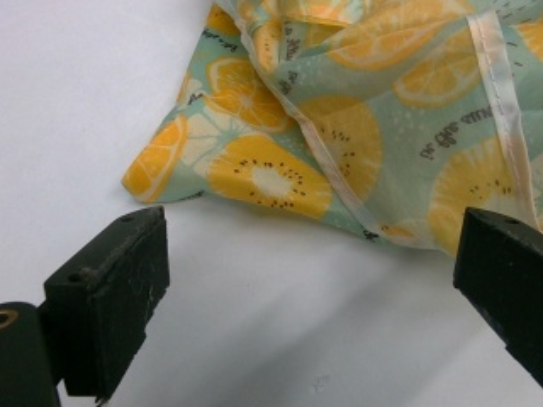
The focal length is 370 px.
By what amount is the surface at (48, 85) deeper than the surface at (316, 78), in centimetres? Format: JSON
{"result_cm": 5.9}
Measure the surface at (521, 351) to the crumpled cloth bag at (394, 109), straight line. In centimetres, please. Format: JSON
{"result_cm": 7.8}
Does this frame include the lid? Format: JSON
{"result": false}
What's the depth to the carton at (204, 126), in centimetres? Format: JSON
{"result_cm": null}
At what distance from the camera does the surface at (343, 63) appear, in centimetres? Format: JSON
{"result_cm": 13.0}
